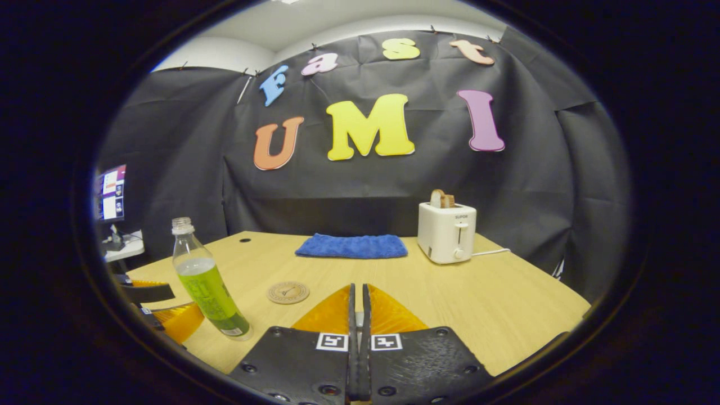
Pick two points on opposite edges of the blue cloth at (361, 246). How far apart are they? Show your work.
Real size: about 34.3 cm
Opposite edges: (301, 245), (405, 247)
Size in the image = sqrt((405 - 301)^2 + (247 - 245)^2) = 104 px
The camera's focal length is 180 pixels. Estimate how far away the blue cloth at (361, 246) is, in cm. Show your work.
Distance from the camera = focal length * real size / size in the image = 180 * 34.3 / 104 = 59.4 cm
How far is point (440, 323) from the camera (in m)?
0.204
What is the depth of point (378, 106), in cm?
64.5
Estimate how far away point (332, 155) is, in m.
0.719
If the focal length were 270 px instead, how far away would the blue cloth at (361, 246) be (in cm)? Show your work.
Distance from the camera = focal length * real size / size in the image = 270 * 34.3 / 104 = 89.0 cm
